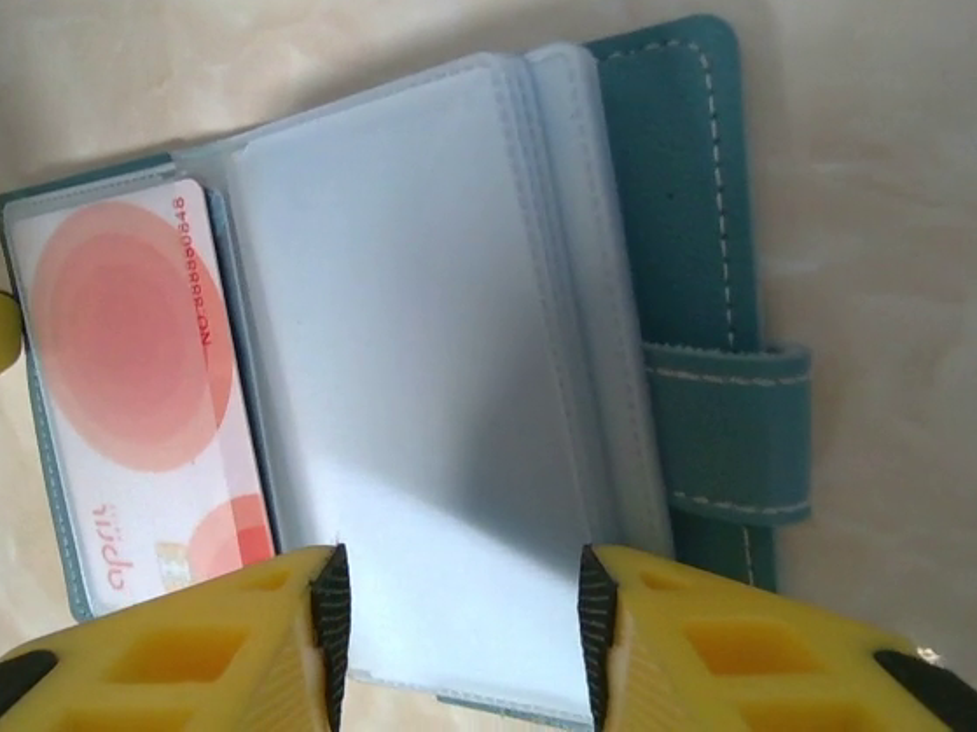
1. how should u move the fingers to reach the card holder at pixel [672, 156] (side, height, depth)
Roughly is fine.
26 mm to the right, 53 mm up, 19 mm forward
